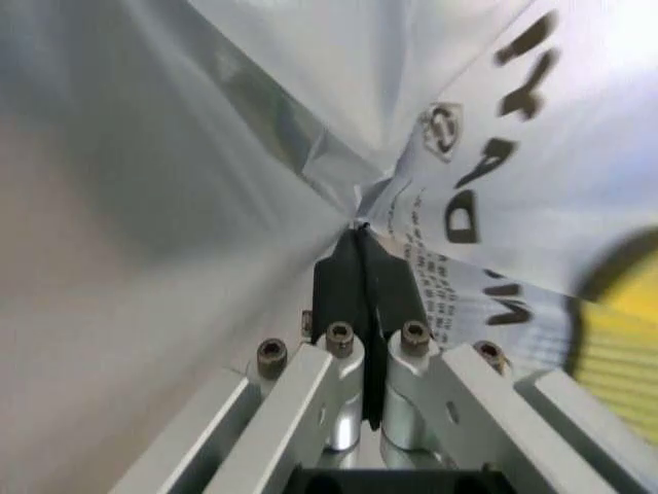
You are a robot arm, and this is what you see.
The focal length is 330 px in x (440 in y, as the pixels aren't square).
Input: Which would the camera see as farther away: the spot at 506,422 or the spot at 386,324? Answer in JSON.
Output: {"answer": "spot at 386,324"}
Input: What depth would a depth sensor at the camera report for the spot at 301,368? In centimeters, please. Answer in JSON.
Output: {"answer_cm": 7.7}
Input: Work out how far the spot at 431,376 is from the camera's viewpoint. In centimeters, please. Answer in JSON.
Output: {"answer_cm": 7.9}
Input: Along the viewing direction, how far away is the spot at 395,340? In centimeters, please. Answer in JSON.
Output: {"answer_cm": 9.0}
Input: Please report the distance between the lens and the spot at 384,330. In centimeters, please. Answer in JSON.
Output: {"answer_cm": 9.3}
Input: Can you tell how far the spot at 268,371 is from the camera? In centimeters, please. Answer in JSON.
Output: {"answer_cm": 8.8}
